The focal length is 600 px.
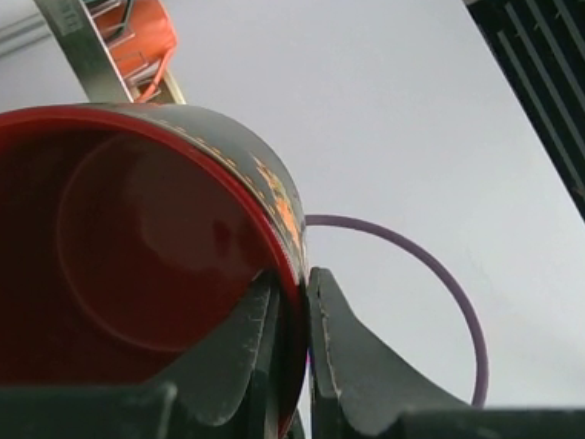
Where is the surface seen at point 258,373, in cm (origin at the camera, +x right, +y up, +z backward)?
(-0.5, -2.2, -8.5)

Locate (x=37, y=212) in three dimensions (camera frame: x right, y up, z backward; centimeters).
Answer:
(-7.3, 0.2, -17.0)

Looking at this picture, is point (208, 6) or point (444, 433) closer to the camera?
point (444, 433)

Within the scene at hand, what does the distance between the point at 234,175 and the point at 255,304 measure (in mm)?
27

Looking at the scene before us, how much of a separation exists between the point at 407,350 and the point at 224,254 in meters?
0.786

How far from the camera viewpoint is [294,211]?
159mm

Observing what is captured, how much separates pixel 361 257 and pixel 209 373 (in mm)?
847

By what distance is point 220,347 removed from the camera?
93 mm

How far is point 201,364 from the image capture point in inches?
3.42

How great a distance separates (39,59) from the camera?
0.890 meters

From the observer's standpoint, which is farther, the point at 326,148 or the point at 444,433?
the point at 326,148

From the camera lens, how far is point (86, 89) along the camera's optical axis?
480 millimetres

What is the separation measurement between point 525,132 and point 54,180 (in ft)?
3.002

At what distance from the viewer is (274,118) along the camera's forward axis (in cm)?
91.8

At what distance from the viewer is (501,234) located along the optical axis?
3.094 ft

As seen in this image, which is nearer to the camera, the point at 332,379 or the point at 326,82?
the point at 332,379

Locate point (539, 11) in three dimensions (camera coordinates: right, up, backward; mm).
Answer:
(996, 839, -2389)

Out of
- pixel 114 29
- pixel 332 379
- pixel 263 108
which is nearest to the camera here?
pixel 332 379

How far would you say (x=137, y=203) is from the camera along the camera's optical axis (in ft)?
0.599

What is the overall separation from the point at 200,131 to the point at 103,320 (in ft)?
0.274

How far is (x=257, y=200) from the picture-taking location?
12.5 cm

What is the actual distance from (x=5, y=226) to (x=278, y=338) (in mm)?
88

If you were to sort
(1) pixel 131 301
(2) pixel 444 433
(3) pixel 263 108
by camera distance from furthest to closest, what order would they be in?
1. (3) pixel 263 108
2. (1) pixel 131 301
3. (2) pixel 444 433
